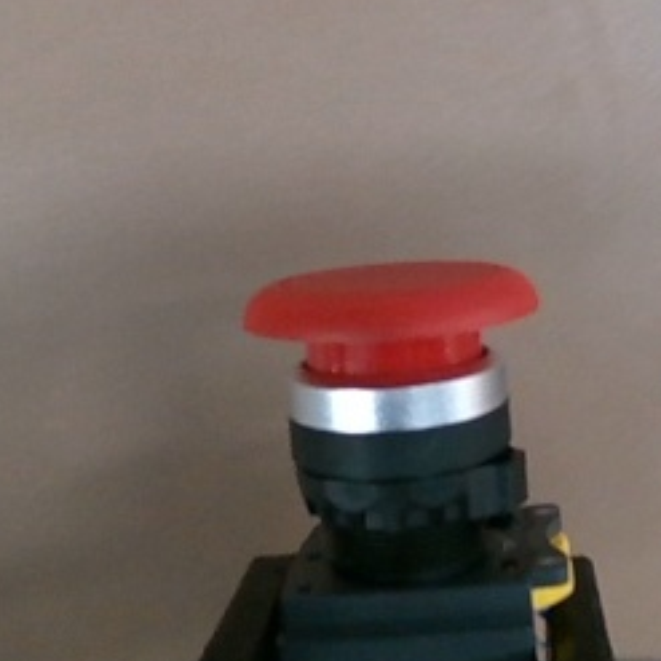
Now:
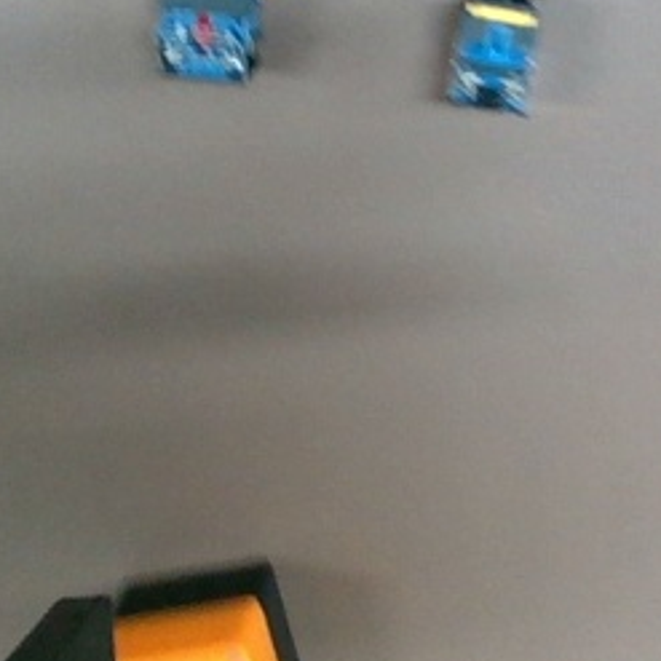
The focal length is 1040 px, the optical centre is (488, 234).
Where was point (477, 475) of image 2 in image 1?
out of view
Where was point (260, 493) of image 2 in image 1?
out of view
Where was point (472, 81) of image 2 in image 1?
out of view
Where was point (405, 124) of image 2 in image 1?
out of view
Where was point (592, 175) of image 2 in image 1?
out of view
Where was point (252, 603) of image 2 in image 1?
out of view
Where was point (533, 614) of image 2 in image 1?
out of view
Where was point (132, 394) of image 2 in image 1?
out of view
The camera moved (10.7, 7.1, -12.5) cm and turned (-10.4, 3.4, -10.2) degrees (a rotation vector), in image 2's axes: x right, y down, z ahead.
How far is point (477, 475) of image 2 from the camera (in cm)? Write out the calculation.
Match in image 1: out of view, so can't triangulate
Estimated depth: about 46.8 cm
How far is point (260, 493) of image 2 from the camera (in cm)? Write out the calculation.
Match in image 1: out of view, so can't triangulate
Estimated depth: about 46.7 cm
